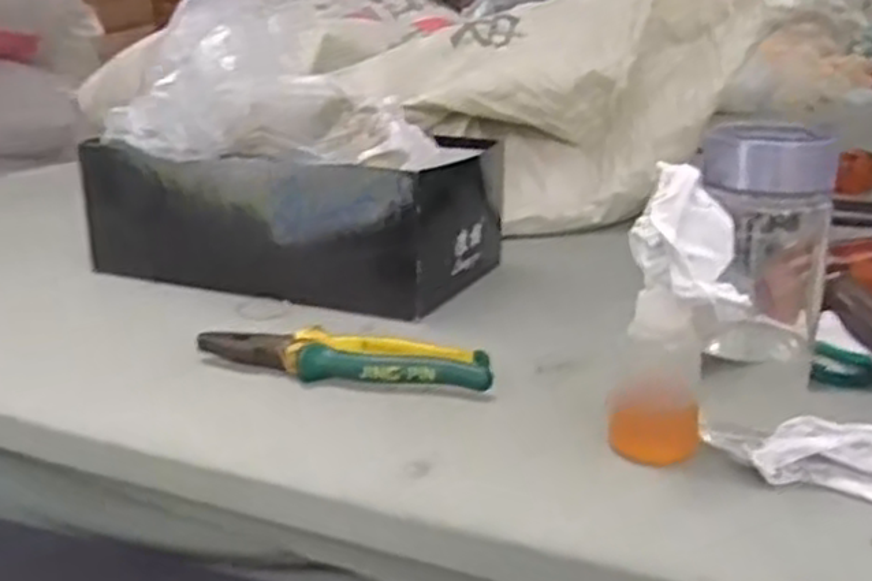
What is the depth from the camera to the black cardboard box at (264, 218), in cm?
82.9
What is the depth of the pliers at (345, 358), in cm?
61.2
